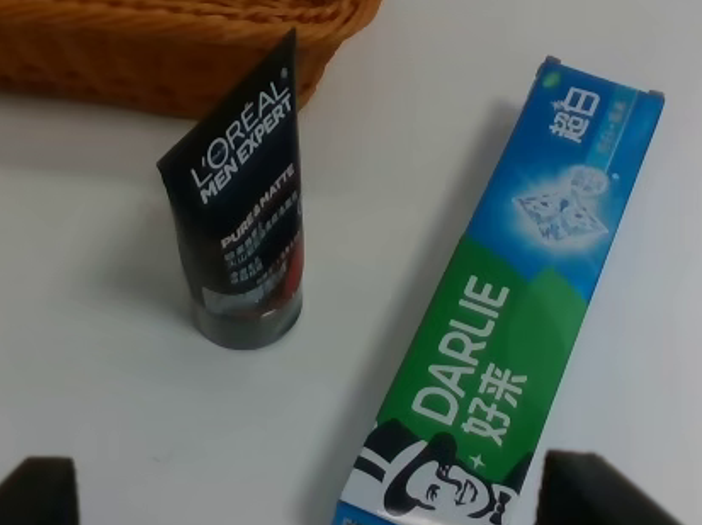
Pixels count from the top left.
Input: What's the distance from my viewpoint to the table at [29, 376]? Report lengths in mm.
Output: 417 mm
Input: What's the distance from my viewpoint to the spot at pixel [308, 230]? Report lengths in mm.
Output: 469 mm
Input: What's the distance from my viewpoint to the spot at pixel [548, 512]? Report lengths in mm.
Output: 116 mm
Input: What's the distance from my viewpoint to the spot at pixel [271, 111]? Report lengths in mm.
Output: 361 mm
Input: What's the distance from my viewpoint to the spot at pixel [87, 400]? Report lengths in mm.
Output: 412 mm
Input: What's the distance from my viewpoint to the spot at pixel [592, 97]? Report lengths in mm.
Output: 466 mm
